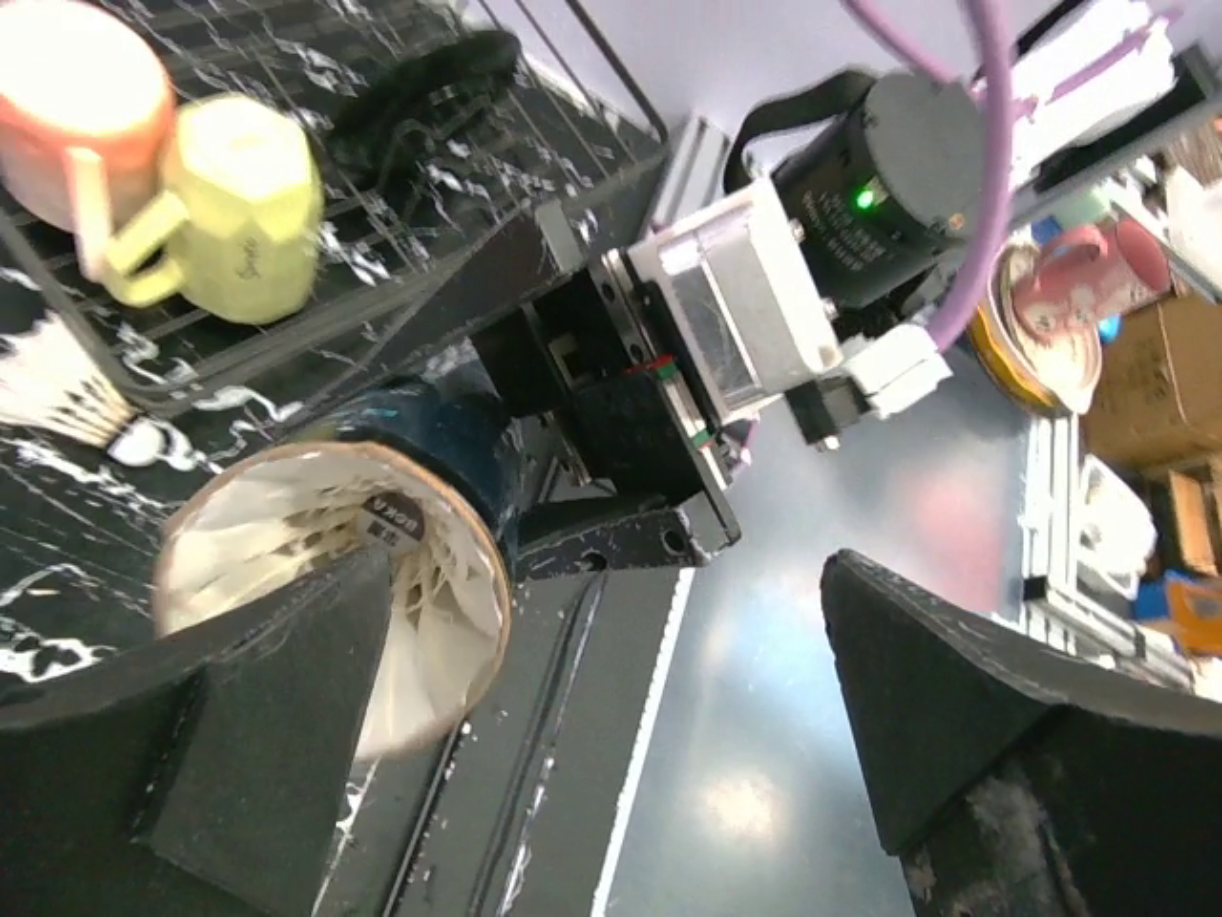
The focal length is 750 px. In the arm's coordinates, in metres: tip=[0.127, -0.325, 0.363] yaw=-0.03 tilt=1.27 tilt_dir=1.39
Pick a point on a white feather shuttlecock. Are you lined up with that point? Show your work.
White feather shuttlecock: pixel (291, 507)
Spot straight below the gripper: (336, 684)
Error right in the image ≈ -0.058 m
Error up in the image ≈ 0.007 m
Image right, in the arm's axes = (cos(yaw), sin(yaw)) = (cos(-0.03), sin(-0.03)) = (1.000, -0.030)
Image up, in the arm's axes = (-sin(yaw), cos(yaw)) = (0.030, 1.000)
Move = error right × image right + error up × image up = -0.058 × (1.000, -0.030) + 0.007 × (0.030, 1.000) = (-0.058, 0.009) m
Target = tip + move = (0.127, -0.325) + (-0.058, 0.009) = (0.069, -0.316) m
Length of the move = √((-0.058)² + 0.009²) = 0.059 m
Lined up (within 0.02 m)? 0.059 ≥ 0.02, so no
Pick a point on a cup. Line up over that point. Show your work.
Cup: pixel (235, 214)
Spot straight below the gripper: (336, 684)
Error right in the image ≈ -0.097 m
Error up in the image ≈ 0.214 m
Image right, in the arm's axes = (cos(yaw), sin(yaw)) = (cos(-0.03), sin(-0.03)) = (1.000, -0.030)
Image up, in the arm's axes = (-sin(yaw), cos(yaw)) = (0.030, 1.000)
Move = error right × image right + error up × image up = -0.097 × (1.000, -0.030) + 0.214 × (0.030, 1.000) = (-0.091, 0.217) m
Target = tip + move = (0.127, -0.325) + (-0.091, 0.217) = (0.036, -0.108) m
Length of the move = √((-0.091)² + 0.217²) = 0.235 m
Already lined up (within 0.02 m)? 0.235 ≥ 0.02, so no
